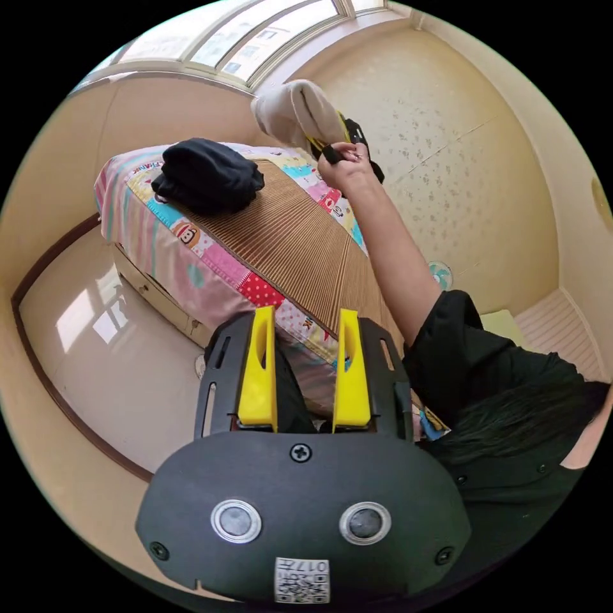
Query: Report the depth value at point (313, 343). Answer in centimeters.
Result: 50.1
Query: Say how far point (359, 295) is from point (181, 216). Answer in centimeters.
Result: 73.8
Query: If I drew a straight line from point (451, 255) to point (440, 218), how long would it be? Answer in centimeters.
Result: 47.3
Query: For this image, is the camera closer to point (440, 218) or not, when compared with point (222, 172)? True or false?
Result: False
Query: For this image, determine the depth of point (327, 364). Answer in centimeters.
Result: 53.1
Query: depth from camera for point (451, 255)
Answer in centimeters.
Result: 161.9
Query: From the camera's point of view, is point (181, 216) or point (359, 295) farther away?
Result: point (359, 295)
